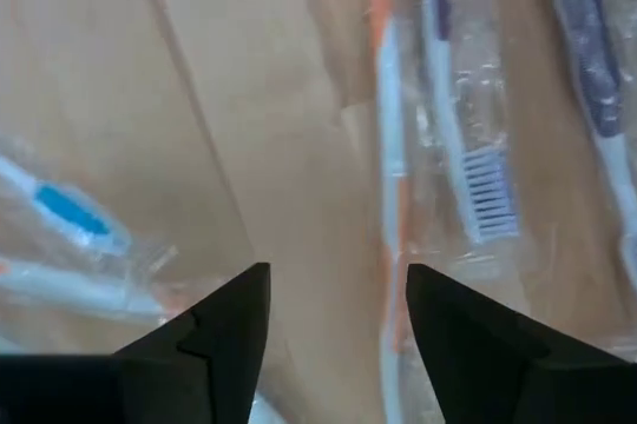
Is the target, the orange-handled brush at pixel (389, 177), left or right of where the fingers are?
Right.

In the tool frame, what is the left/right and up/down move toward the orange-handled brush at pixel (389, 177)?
1.9 centimeters to the right; 2.1 centimeters up.

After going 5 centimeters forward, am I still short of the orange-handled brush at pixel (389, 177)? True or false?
False.

